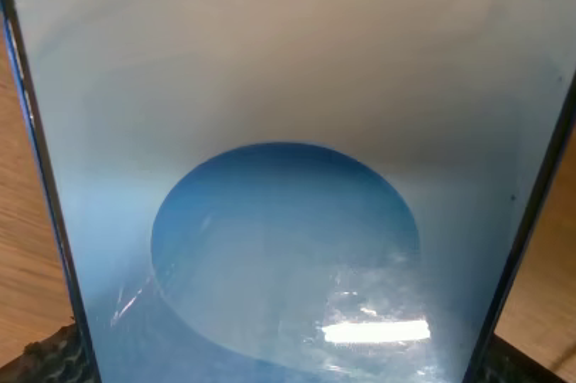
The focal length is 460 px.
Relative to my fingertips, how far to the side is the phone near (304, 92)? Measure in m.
right 0.003
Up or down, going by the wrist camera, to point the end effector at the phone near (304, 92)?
up
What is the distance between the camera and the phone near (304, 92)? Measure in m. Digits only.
0.062
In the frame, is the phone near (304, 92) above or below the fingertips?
above
